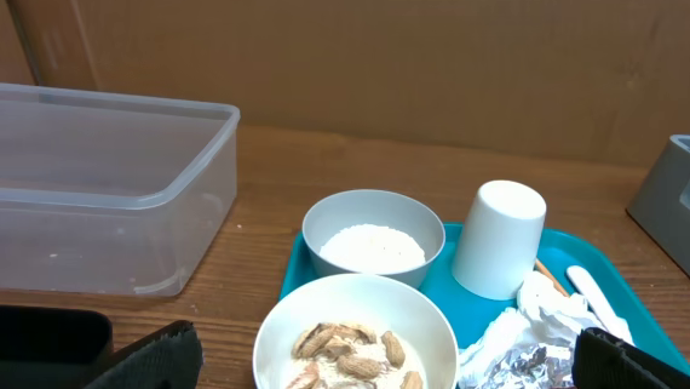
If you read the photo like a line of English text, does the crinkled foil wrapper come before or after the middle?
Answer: after
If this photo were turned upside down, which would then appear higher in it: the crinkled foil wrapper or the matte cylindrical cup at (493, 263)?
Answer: the crinkled foil wrapper
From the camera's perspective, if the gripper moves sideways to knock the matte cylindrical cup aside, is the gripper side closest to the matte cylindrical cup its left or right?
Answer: right
